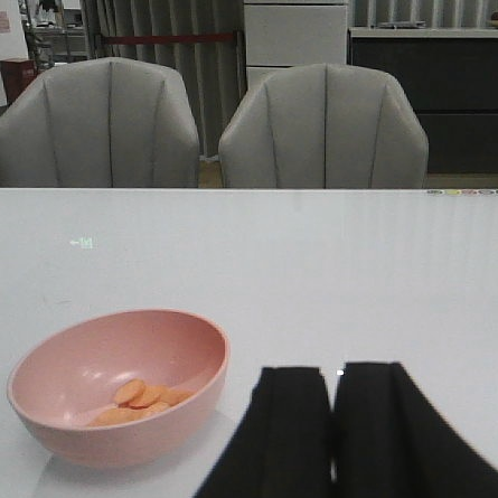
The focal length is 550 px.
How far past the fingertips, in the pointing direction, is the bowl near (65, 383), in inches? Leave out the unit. 9.0
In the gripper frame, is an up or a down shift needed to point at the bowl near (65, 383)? down
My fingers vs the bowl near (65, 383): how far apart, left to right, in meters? left 0.180
